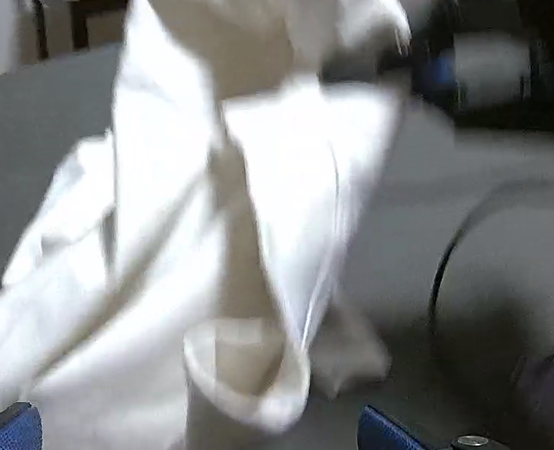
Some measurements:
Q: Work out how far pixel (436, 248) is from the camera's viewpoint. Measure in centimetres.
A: Pixel (436, 248) sits about 44.5 centimetres away.
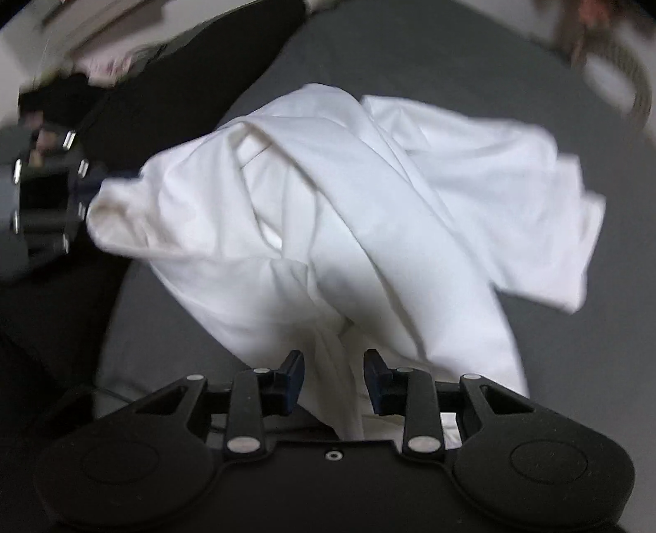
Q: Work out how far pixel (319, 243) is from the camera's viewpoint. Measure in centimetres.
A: Pixel (319, 243) sits about 15.8 centimetres away.
